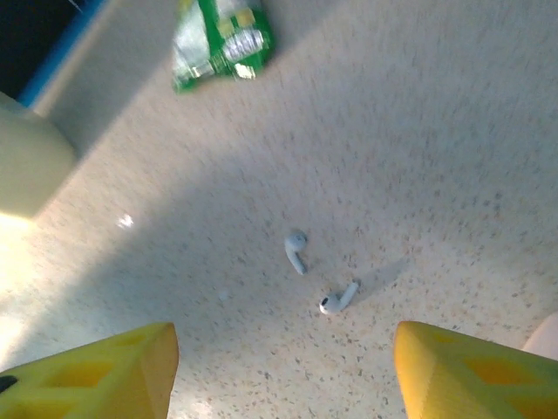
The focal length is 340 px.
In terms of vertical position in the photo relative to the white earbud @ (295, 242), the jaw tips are further down.
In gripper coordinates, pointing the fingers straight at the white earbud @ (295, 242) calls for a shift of 0.009 meters right and 0.067 meters down.
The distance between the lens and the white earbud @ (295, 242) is 0.268 meters.
